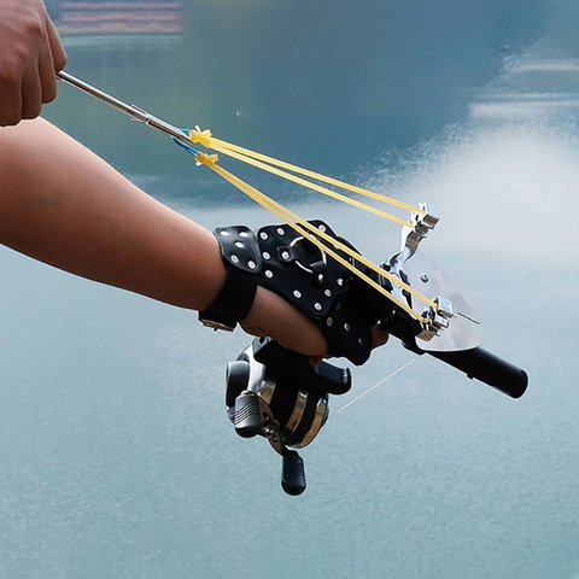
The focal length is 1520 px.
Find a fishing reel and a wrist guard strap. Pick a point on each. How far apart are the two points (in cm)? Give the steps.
Fishing reel: at (281, 401), depth ≈ 121.8 cm
Wrist guard strap: at (235, 278), depth ≈ 113.2 cm
Difference across the image ≈ 10.4 cm
Depth difference = 121.8 - 113.2 = 8.6 cm
Straight-line distance = √(difference across the image² + depth difference²) = √(10.4² + 8.6²) = 13.5 cm
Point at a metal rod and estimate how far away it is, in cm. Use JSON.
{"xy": [127, 107], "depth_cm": 104.3}
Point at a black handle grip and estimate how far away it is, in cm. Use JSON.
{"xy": [467, 361], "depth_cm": 124.0}
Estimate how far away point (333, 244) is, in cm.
118.9
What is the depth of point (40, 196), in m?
1.051
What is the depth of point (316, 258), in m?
1.181
